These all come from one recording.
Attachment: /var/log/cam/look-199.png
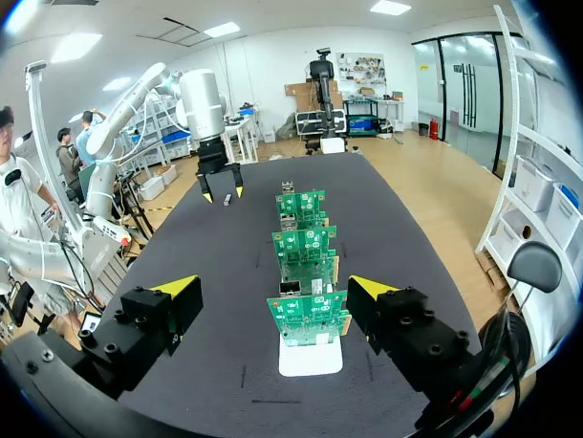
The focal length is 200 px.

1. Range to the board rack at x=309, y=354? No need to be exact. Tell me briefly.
Somewhere near 8 inches.
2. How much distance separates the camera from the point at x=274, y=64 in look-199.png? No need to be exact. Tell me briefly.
I'd say 120 inches.
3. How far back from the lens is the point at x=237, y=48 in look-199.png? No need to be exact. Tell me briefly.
Somewhere near 110 inches.
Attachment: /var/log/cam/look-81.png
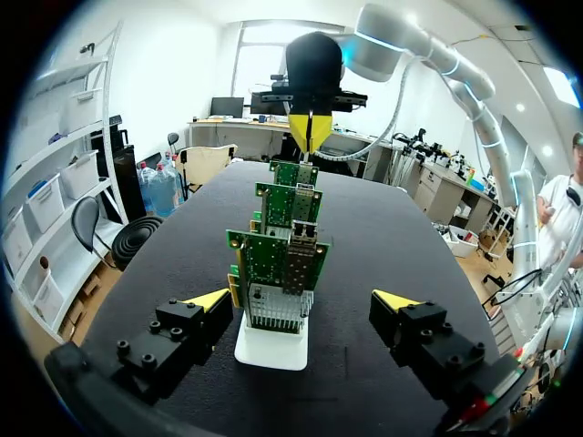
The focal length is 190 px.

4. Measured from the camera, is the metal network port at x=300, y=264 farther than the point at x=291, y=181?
No
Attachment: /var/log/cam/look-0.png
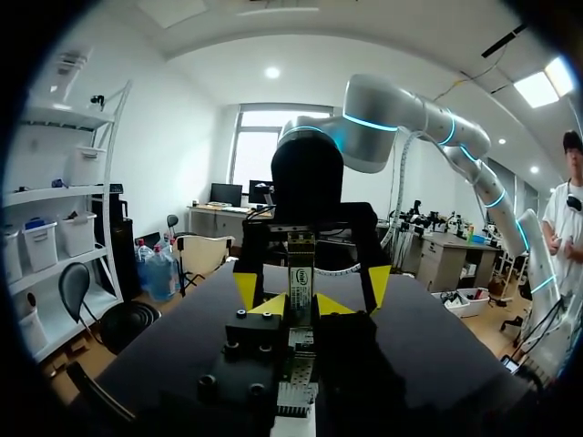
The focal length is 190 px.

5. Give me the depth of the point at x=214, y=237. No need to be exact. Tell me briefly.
Roughly 124 inches.
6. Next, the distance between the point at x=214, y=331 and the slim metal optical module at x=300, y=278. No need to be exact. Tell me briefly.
About 11 inches, straight-line.
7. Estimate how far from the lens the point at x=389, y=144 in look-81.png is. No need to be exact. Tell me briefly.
That's 89 inches.
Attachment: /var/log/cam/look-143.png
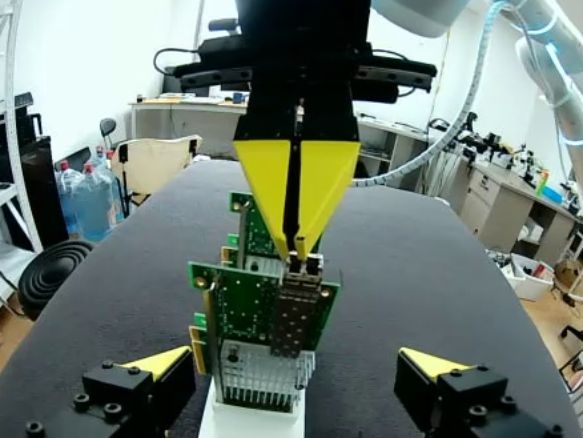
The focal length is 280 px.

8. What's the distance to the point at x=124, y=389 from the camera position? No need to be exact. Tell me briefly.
Approximately 2 inches.
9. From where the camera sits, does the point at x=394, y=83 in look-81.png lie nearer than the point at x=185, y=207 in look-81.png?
No
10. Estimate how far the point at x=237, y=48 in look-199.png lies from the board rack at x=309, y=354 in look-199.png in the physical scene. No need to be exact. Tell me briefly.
Roughly 175 inches.
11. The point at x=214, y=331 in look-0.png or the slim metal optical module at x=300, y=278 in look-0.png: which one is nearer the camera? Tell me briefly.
The slim metal optical module at x=300, y=278 in look-0.png is closer to the camera.
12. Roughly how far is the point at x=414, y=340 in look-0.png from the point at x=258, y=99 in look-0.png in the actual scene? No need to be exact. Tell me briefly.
approx 136 inches
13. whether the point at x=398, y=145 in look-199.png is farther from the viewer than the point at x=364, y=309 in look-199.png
Yes
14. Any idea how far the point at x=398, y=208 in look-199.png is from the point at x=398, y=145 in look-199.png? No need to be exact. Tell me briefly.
I get 124 inches.
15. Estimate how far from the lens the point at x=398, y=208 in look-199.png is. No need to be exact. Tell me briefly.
Roughly 17 inches.
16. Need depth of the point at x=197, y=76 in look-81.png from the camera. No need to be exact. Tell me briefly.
Somewhere near 76 inches.
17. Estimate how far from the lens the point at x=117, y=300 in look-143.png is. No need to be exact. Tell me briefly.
Around 10 inches.
